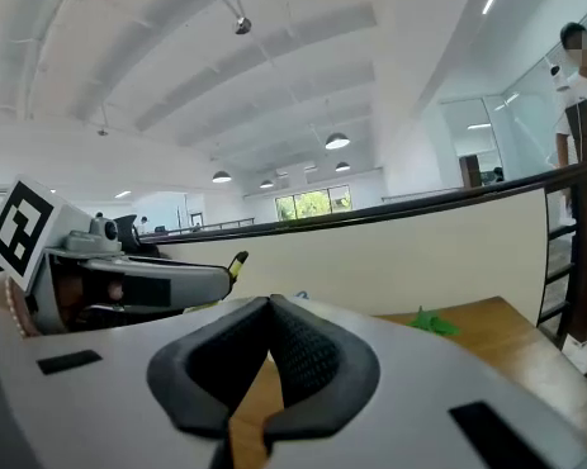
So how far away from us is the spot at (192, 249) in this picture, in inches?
Looks like 28.9in.

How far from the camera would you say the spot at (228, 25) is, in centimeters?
Approximately 154.6cm.

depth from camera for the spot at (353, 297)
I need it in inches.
The camera is 21.7in from the spot at (353, 297).

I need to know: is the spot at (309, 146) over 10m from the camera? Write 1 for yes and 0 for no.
0

